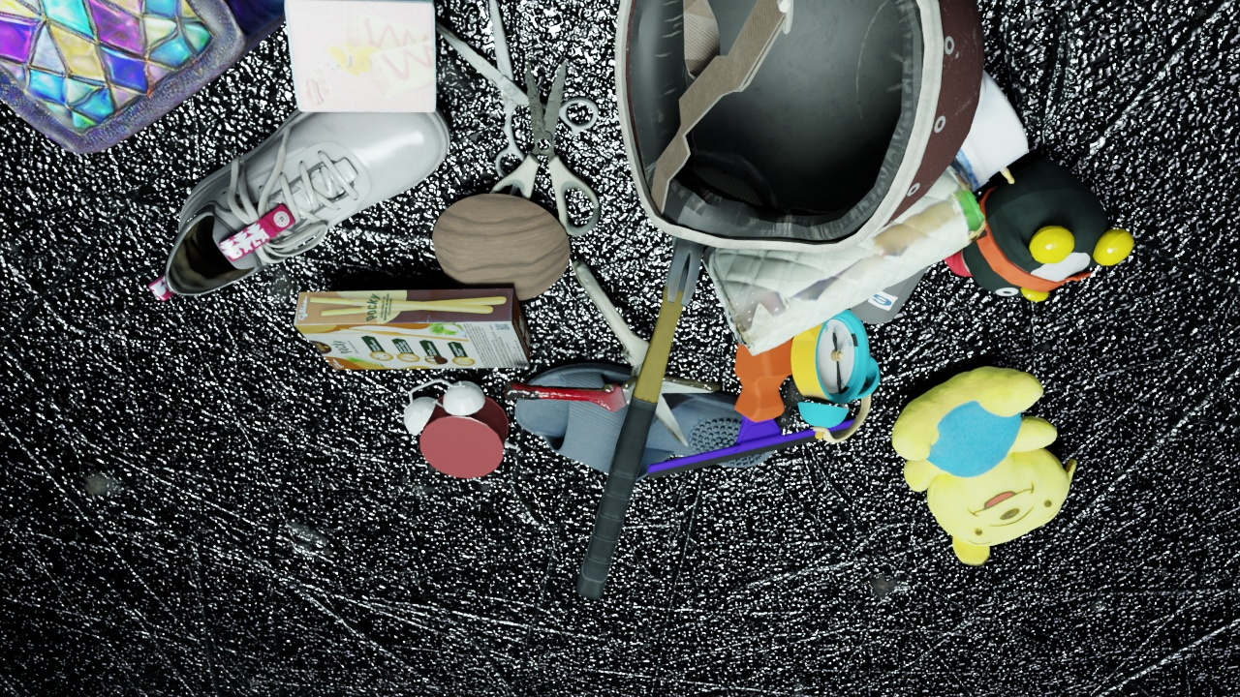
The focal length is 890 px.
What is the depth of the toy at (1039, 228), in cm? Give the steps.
Edges: (960, 276), (1074, 175)
Real size across the line of sight: about 12.2 cm
Apparent size = sqrt((1074 - 960)^2 + (276 - 175)^2) = 152 px
Depth = focal length * real size / apparent size = 890 * 12.2 / 152 = 71.4 cm
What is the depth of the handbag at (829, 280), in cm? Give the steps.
Edges: (723, 309), (979, 207)
Real size across the line of sight: about 21.1 cm
Apparent size = sqrt((979 - 723)^2 + (309 - 207)^2) = 276 px
Depth = focal length * real size / apparent size = 890 * 21.1 / 276 = 68.0 cm
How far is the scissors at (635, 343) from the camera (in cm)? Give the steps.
Edges: (569, 262), (709, 391)
Real size across the line of sight: about 17.2 cm
Apparent size = sqrt((709 - 569)^2 + (391 - 262)^2) = 190 px
Depth = focal length * real size / apparent size = 890 * 17.2 / 190 = 80.6 cm
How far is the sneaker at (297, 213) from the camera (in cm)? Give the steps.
Edges: (151, 291), (440, 115)
Real size across the line of sight: about 26.5 cm
Apparent size = sqrt((440 - 151)^2 + (291 - 115)^2) = 338 px
Depth = focal length * real size / apparent size = 890 * 26.5 / 338 = 69.8 cm
